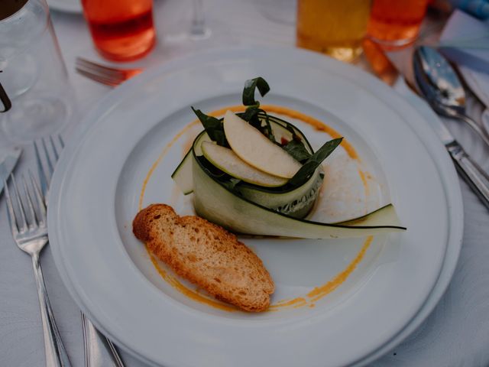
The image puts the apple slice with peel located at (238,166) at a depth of 49.8cm.
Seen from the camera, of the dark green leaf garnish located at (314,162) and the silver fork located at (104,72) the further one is the silver fork.
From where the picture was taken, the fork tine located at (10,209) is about 52.8cm away.
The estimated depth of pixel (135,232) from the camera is 51.7cm.
